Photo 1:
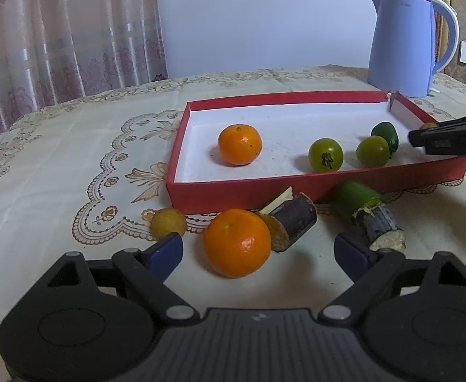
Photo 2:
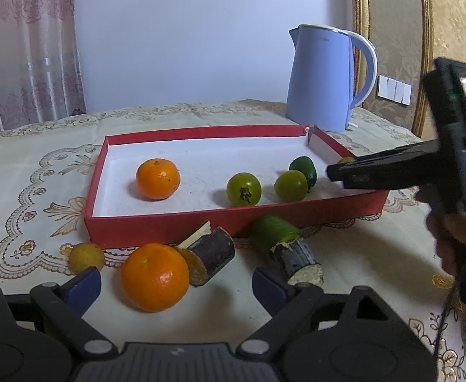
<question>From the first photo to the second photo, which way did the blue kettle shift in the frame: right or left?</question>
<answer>left</answer>
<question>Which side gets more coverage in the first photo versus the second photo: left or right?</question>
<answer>left</answer>
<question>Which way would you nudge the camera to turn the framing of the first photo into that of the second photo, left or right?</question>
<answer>right</answer>
